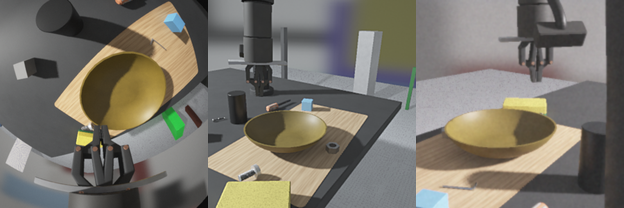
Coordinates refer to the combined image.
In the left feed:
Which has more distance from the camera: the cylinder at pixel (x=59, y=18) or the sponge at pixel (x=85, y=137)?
The sponge.
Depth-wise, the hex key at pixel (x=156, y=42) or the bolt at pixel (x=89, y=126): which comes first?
The hex key.
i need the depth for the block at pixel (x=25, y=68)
About 0.118 metres.
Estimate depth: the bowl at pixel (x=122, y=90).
About 0.201 metres.
